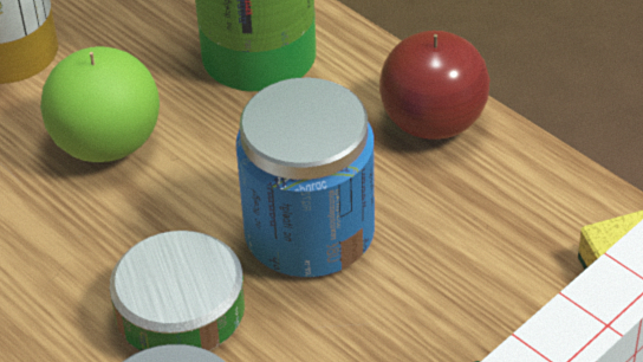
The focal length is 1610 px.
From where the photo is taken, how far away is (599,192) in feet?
3.682

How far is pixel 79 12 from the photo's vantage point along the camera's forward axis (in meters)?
1.275

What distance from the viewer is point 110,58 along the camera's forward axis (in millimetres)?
1123

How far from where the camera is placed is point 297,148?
1009mm

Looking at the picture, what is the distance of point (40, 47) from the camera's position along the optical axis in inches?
47.82

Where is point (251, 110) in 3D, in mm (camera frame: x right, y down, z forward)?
(-45, -45, 1034)

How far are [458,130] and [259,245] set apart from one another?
172 mm

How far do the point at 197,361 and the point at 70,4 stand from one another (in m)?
0.482

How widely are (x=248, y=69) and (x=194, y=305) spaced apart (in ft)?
0.773

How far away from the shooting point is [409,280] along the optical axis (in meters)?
1.072

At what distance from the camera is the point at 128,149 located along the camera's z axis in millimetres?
1131

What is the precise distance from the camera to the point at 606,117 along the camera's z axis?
249.9 cm

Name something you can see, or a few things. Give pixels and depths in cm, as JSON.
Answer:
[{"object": "jar", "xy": [306, 176], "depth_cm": 100.6}, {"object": "can", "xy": [177, 291], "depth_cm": 102.7}]

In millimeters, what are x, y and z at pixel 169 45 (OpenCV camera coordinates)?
(-117, -104, 1244)
